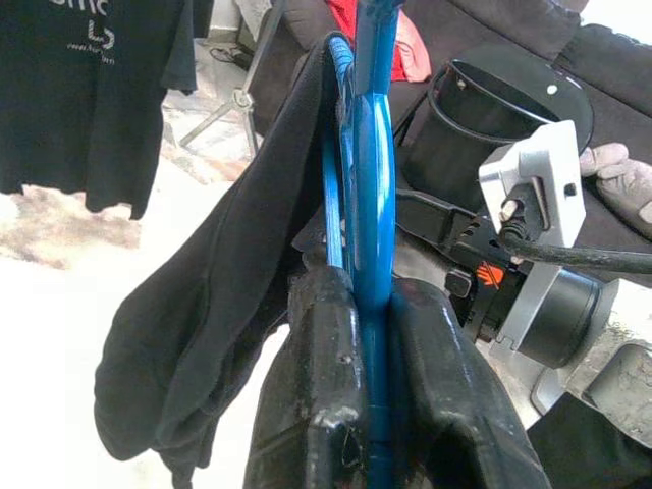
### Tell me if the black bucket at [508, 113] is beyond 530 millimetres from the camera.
yes

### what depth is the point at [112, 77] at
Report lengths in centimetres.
69.9 centimetres

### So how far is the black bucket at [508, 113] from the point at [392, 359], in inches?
33.8 inches

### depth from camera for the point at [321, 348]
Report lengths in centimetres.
6.3 centimetres

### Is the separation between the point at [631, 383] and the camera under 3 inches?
no

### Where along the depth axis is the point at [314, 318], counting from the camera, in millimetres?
69 millimetres

